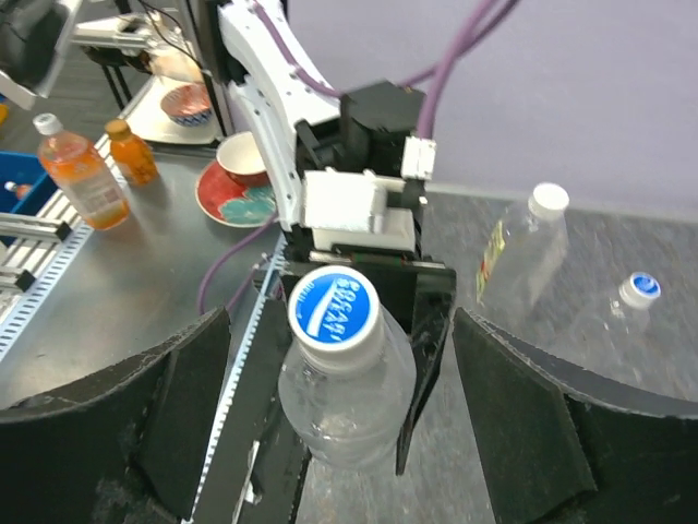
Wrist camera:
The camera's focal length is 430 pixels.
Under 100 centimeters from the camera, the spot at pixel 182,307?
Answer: yes
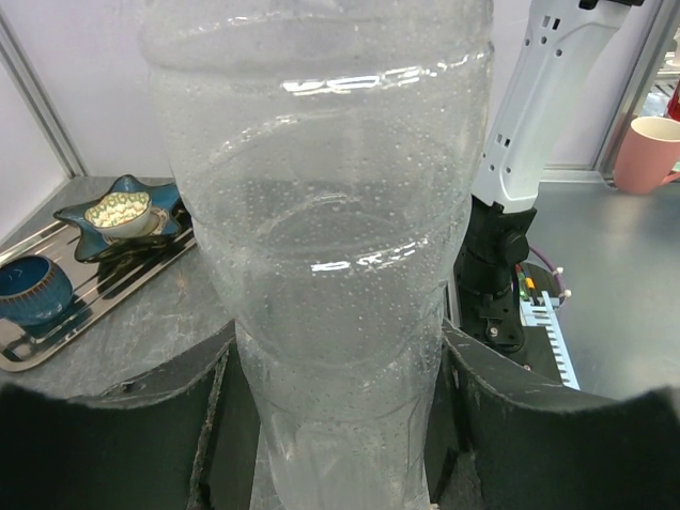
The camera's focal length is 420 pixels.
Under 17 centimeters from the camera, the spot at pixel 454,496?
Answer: yes
